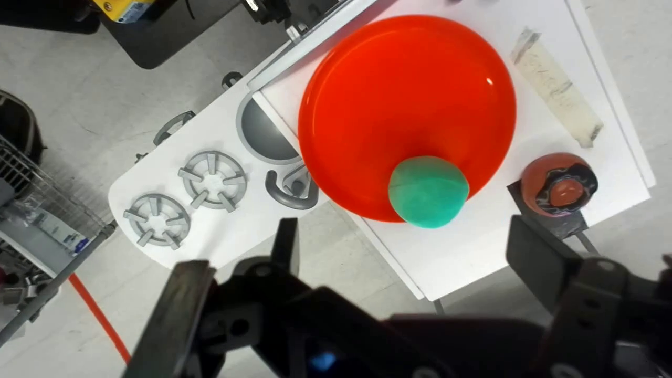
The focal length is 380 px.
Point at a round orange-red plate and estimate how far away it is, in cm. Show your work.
Pixel: (409, 96)
Endpoints: (302, 152), (510, 78)
Size in the image = sqrt((510 - 302)^2 + (152 - 78)^2) = 221 px
True size: about 18.3 cm
Distance = focal length * true size / size in the image = 380 * 18.3 / 221 = 31.5 cm
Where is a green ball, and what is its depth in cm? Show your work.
Pixel: (428, 189)
Endpoints: (390, 177), (463, 205)
Size in the image = sqrt((463 - 390)^2 + (205 - 177)^2) = 78 px
True size: about 6.5 cm
Distance = focal length * true size / size in the image = 380 * 6.5 / 78 = 31.7 cm
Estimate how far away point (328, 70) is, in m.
0.321
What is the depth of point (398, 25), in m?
0.301
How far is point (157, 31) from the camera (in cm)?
42.4
